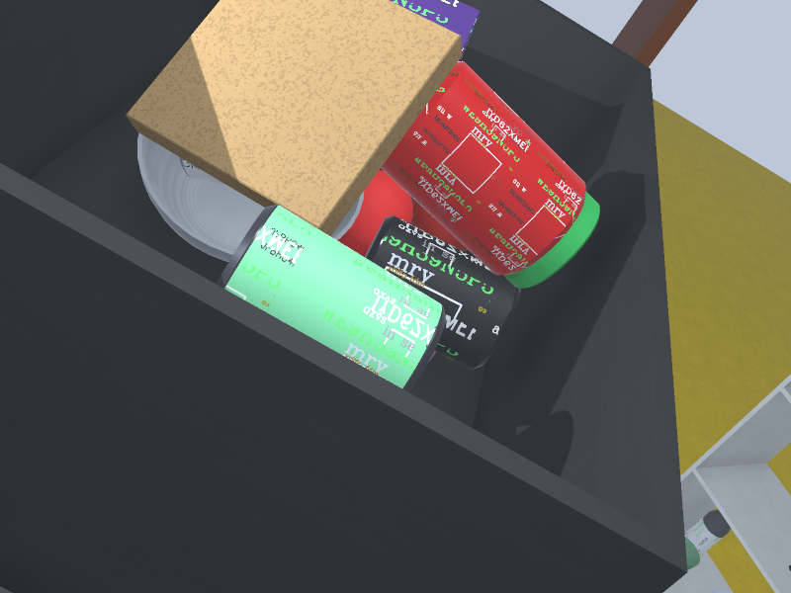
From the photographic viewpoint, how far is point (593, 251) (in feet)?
2.14

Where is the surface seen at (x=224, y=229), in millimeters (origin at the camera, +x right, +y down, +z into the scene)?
(-134, -52, 723)

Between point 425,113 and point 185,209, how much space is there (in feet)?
0.79

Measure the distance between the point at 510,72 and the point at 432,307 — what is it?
45.3 cm

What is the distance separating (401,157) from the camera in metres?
0.58

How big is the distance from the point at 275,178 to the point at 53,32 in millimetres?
188

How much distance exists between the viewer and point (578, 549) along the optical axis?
0.35 metres

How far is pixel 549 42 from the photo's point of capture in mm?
840

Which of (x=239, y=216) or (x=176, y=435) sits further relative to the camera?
(x=239, y=216)

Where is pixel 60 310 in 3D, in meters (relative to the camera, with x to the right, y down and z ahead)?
(-0.126, 0.005, 0.346)

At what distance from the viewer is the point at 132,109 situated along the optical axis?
520mm

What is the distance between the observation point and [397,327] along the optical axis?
45.6 centimetres

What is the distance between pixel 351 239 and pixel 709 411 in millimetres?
2357

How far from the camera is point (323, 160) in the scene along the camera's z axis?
49.6 centimetres

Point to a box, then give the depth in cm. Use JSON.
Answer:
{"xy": [298, 97], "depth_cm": 51.2}

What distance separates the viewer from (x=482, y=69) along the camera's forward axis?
86.6cm

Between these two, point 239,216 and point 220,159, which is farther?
point 239,216
